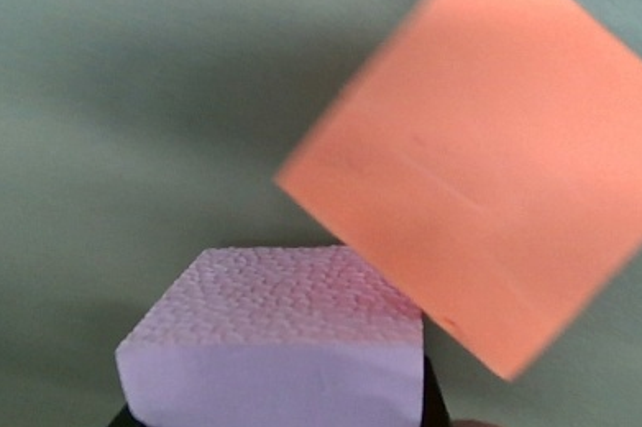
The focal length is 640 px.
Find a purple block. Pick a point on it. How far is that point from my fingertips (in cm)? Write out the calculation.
Where the fingertips would meet: pixel (293, 385), depth ≈ 16.4 cm
Purple block: pixel (271, 373), depth ≈ 11.3 cm
Forward = object depth - fingertip depth = 11.3 - 16.4 = -5.1 cm
Right of the fingertips ≈ -0.1 cm
Down from the fingertips ≈ -2.0 cm
Straight-line distance = √(forward² + right² + down²) = √((-5.1)² + (-0.1)² + (-2.0)²) = 5.5 cm
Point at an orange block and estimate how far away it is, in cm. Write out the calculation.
Location: (504, 151)
Edges: (396, 285), (612, 35)
Span in pixels = √((612 - 396)² + (285 - 35)²) = 330 px
Real span ≈ 5.7 cm
Depth = focal length · real span / span in pixels = 640 · 5.7 / 330 = 11.1 cm
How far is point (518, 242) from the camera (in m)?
0.111
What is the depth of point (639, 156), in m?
0.106
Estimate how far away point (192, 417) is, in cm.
11.7
